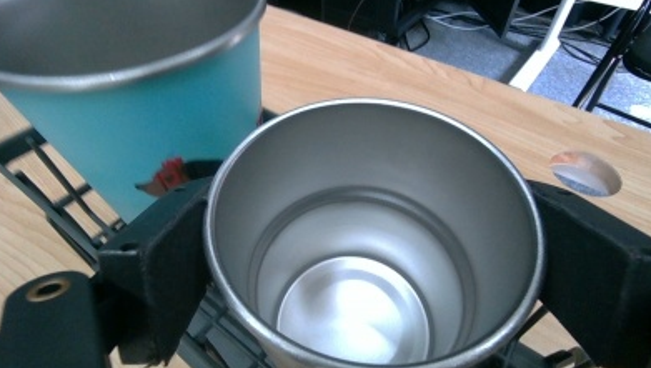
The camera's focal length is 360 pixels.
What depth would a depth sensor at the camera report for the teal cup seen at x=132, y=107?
3.6 in.
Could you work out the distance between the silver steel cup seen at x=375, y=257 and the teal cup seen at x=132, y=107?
3.6 in.
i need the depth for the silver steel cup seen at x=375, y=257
5.2 in.
